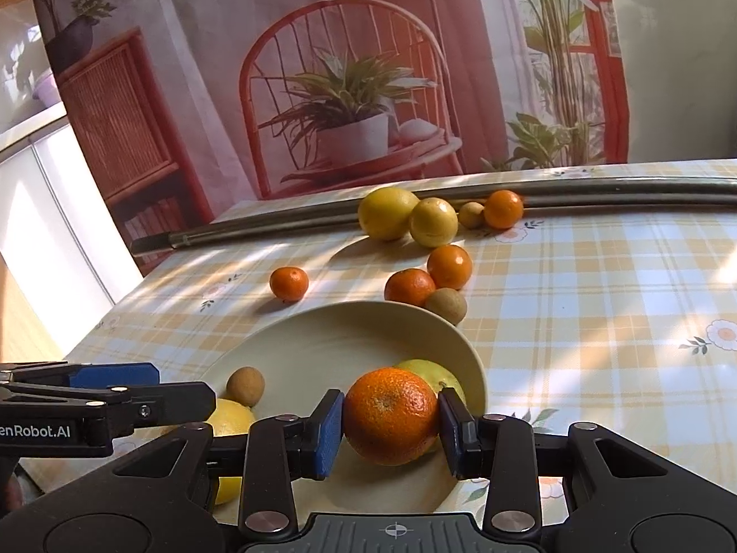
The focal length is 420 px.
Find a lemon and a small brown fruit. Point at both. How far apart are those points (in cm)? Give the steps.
Lemon: pixel (383, 214), depth ≈ 38.7 cm
Small brown fruit: pixel (445, 302), depth ≈ 27.5 cm
Gap in the image plane ≈ 9.3 cm
Depth gap = 38.7 − 27.5 = 11.2 cm
Straight-line distance = √(gap in the image plane² + depth gap²) = √(9.3² + 11.2²) = 14.6 cm
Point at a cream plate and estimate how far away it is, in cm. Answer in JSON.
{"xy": [309, 353], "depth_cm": 28.6}
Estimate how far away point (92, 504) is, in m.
0.05
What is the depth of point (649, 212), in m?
0.34
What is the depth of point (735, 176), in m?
0.35
